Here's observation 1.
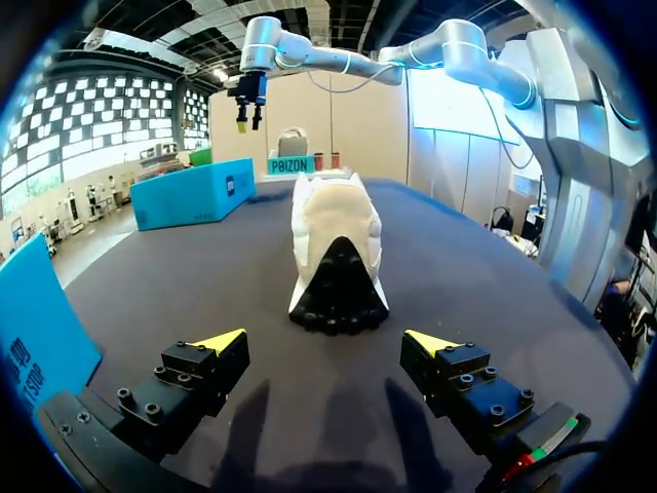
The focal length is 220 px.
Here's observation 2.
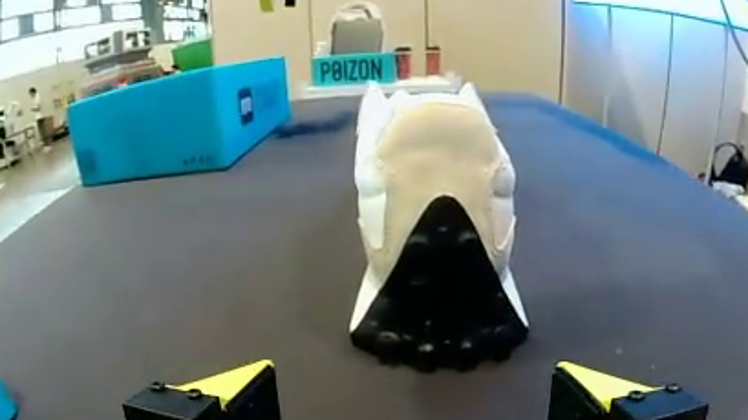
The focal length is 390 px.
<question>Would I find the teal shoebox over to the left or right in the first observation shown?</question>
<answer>left</answer>
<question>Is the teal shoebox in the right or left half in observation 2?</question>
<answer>left</answer>
